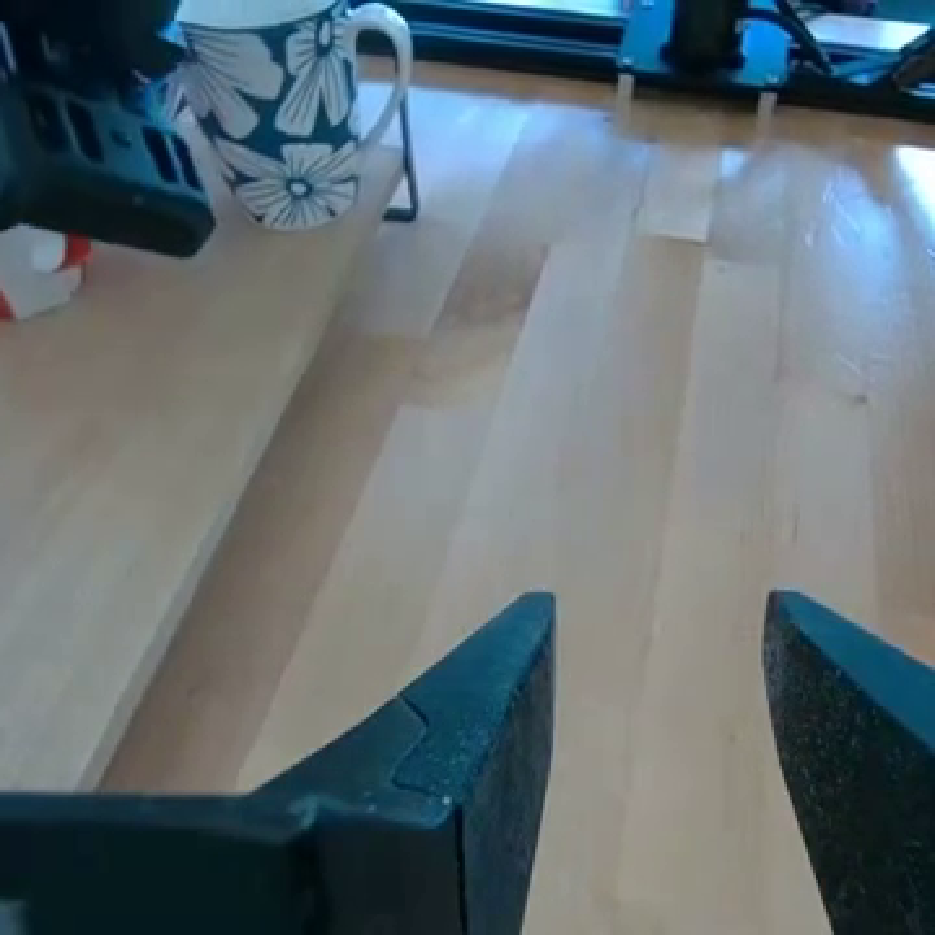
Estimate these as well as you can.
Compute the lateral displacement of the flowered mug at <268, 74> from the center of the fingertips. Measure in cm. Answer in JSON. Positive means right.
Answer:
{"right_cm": -14.8}
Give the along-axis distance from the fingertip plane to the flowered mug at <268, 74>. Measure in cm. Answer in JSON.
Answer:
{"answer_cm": 30.8}
